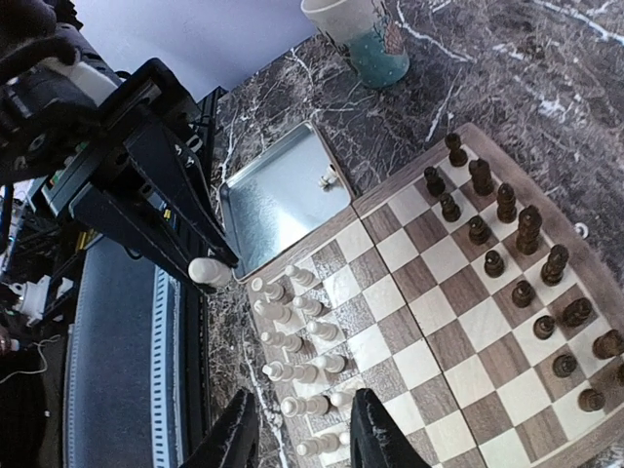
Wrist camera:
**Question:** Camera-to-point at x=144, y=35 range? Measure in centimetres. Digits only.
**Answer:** 55

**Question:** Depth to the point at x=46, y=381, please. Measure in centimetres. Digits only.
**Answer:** 68

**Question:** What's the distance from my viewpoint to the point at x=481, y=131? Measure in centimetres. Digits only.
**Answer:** 27

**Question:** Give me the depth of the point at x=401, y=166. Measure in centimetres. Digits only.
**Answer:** 33

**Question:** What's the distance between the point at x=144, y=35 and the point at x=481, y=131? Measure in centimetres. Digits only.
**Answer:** 65

